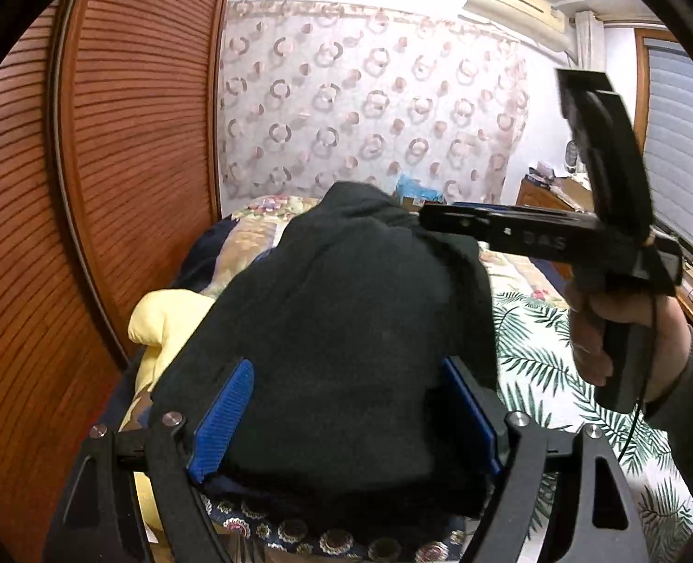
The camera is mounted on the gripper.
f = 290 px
The actual distance between the point at column 412, row 182 and the point at column 295, row 471 is close to 6.6 feet.
The camera's distance to the point at column 558, row 417 comes out to 0.7 feet.
Of the point at column 325, row 105 and the point at column 456, row 326, the lower depth value goes to the point at column 456, row 326.
The distance separating the point at column 558, row 417 and the point at column 456, row 326 is roughly 0.6 feet.
The point at column 325, row 105 lies at a distance from the point at column 284, row 176 of about 1.9 feet.
The depth gap between the point at column 295, row 471 and the farther point at column 412, row 182 is 5.9 feet.
The depth of the point at column 421, row 147 is 5.9 feet.
